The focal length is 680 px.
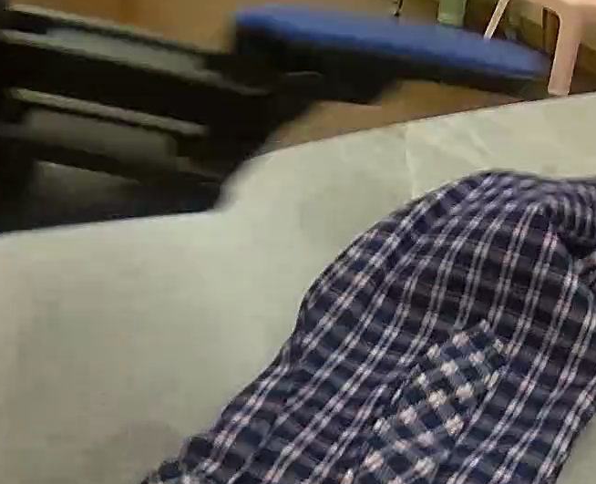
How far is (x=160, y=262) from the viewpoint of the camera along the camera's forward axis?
0.278 m

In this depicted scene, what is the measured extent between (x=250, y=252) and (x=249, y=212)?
0.103ft

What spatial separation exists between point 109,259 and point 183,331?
2.23 inches

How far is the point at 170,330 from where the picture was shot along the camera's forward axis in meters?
0.243

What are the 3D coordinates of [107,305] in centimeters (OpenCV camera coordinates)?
(-7.2, 2.3, 25.2)

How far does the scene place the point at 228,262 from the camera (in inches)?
11.08

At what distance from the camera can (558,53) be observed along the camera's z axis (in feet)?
5.947

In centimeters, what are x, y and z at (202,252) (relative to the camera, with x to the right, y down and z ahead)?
(-4.0, 0.4, 28.6)

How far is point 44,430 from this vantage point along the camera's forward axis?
0.655 ft

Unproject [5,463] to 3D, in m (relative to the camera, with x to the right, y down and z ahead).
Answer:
(-0.091, 0.065, 0.188)

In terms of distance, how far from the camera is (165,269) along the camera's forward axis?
0.897 ft

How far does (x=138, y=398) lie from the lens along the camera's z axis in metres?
0.215

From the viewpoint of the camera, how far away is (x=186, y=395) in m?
0.217

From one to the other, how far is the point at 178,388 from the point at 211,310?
4.2 centimetres

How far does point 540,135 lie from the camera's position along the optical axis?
429 mm

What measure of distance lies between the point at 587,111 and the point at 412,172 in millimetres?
203
